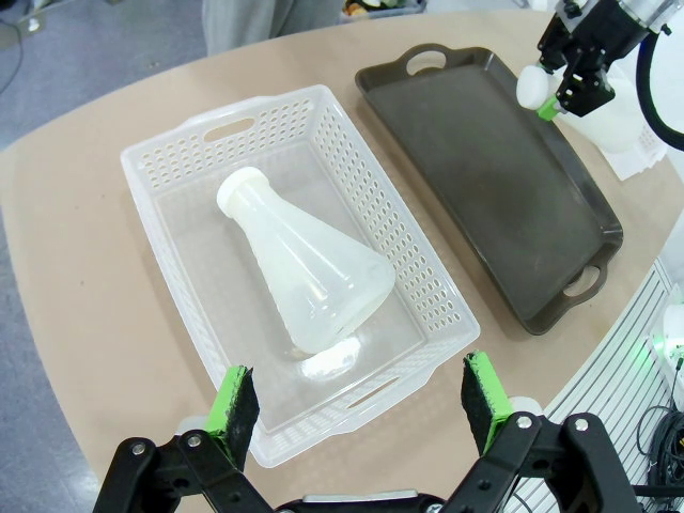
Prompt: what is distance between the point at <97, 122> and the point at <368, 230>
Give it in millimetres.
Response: Straight line: 346 mm.

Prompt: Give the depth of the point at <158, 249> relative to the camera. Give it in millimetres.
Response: Close to 276 mm.

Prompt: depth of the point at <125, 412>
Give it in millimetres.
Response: Roughly 298 mm.

